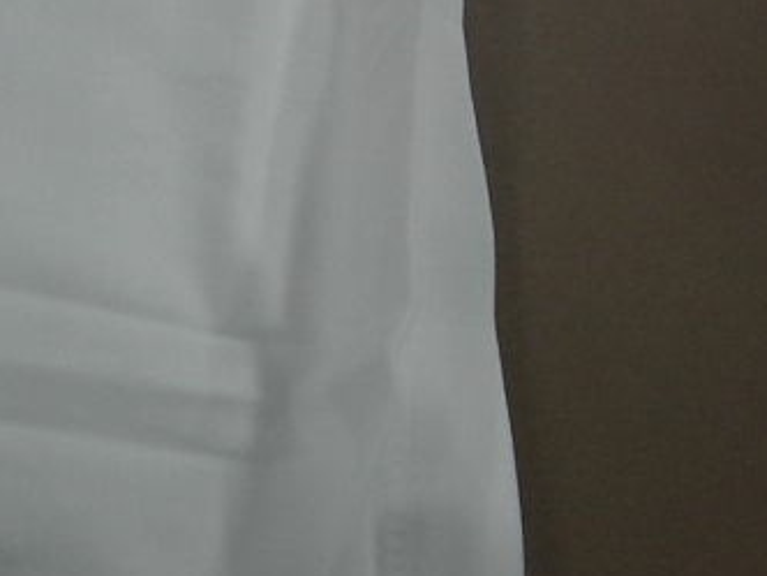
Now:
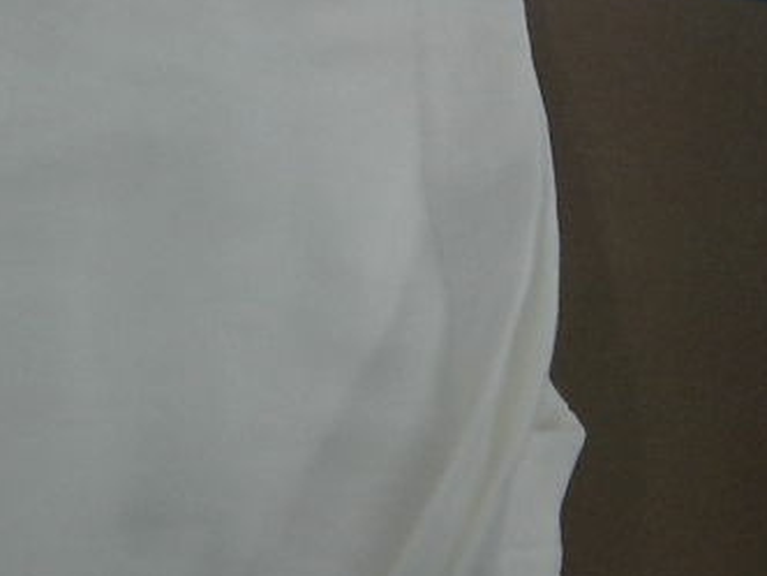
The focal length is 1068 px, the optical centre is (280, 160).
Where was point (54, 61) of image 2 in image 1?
out of view
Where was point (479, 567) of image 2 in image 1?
out of view
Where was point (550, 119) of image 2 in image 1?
out of view
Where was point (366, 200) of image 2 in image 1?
out of view
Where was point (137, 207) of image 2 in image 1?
out of view
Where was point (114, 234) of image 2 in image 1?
out of view
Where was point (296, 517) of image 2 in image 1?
out of view
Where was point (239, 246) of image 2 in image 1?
out of view
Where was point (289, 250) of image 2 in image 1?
out of view
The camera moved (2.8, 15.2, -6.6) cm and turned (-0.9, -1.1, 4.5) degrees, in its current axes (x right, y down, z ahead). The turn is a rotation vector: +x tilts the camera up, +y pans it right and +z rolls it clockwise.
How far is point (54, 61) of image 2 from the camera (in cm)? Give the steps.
Match in image 1: out of view, so can't triangulate
Estimated depth ≈ 19.8 cm
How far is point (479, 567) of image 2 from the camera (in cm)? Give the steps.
Match in image 1: out of view, so can't triangulate
Estimated depth ≈ 19.2 cm
